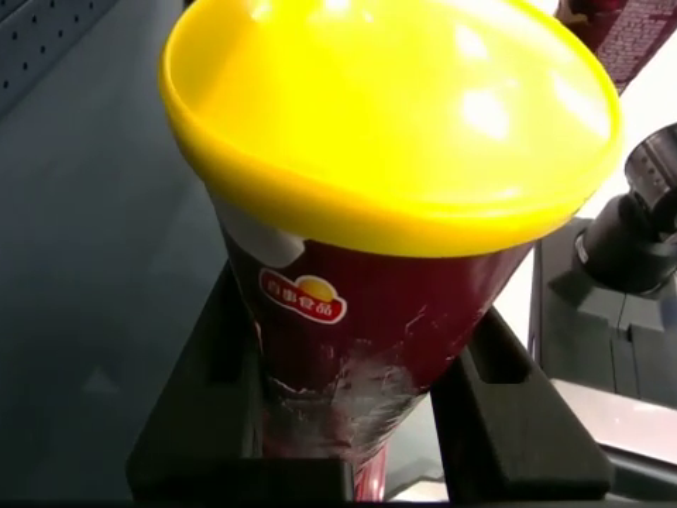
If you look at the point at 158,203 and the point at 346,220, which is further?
the point at 158,203

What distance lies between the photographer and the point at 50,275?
259mm

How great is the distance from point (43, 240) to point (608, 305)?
19.73 inches

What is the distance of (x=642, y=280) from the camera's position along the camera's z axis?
47.0 cm

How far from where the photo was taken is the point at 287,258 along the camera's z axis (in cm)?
6.1

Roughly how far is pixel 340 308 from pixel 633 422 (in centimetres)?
44.6

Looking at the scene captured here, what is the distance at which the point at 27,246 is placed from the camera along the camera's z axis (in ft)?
0.877

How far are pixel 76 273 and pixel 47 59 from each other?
0.218m

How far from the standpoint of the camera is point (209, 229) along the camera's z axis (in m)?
0.298

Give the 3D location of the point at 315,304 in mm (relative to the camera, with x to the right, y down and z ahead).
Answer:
(-3, 7, 65)

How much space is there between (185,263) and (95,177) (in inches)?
3.85

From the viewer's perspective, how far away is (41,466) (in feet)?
0.663

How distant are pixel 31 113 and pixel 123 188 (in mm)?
112

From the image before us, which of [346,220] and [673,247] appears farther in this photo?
[673,247]

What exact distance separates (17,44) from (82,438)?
29.7 cm

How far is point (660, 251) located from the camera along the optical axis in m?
0.447

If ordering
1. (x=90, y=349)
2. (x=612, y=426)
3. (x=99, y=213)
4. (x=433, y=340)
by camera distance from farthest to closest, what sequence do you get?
1. (x=612, y=426)
2. (x=99, y=213)
3. (x=90, y=349)
4. (x=433, y=340)

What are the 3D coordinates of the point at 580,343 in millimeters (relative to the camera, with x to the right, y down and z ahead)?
(232, 87, 462)

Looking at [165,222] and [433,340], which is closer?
[433,340]

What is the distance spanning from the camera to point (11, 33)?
0.324 metres

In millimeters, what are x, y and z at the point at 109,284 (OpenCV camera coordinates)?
(-135, 18, 262)

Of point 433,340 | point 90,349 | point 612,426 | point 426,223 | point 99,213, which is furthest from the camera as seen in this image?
point 612,426

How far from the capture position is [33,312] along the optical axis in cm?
24.4
